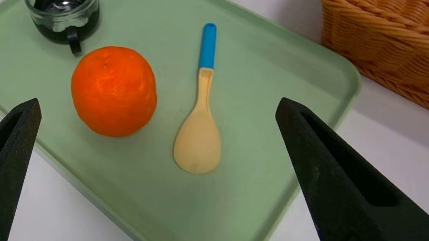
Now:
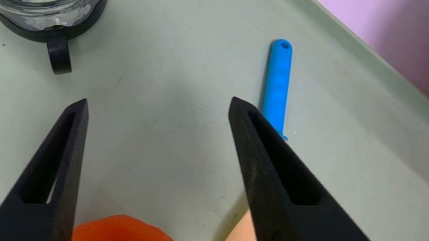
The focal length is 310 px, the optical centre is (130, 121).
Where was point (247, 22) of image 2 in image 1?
[187, 18]
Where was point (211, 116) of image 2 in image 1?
[168, 69]
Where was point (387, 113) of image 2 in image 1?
[286, 53]
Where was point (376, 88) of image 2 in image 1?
[277, 41]
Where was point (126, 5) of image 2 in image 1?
[112, 20]
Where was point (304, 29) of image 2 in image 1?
[225, 17]
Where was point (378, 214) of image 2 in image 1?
hidden
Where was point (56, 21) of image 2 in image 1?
[70, 23]
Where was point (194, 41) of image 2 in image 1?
[155, 32]
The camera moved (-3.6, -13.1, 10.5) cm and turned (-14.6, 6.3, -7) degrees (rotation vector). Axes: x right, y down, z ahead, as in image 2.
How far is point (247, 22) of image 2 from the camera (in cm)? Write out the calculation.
Same point in image 1: (187, 18)
Lens distortion: small
Corrected for the turn = (187, 18) rotated by (14.6, -6.3, 7) degrees = (176, -70)
Disparity in y = -70 − 22 = -92 px
Pixels from centre = -70 − 121 = -191 px
Depth = (focal length × move down − pixels from centre × move ahead) / disparity = (310 × (-13.1) − (-191) × 10.5) / (-92) = (-4061 − (-2005.5)) / (-92) = -2055.5 / (-92) = 22.3 cm
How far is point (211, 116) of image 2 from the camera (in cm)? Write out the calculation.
Same point in image 1: (168, 69)
Lens distortion: small
Corrected for the turn = (168, 69) rotated by (14.6, -6.3, 7) degrees = (147, -13)
Disparity in y = -13 − 116 = -129 px
Pixels from centre = -13 − 121 = -134 px
Depth = (focal length × move down − pixels from centre × move ahead) / disparity = (310 × (-13.1) − (-134) × 10.5) / (-129) = (-4061 − (-1407)) / (-129) = -2654 / (-129) = 20.6 cm
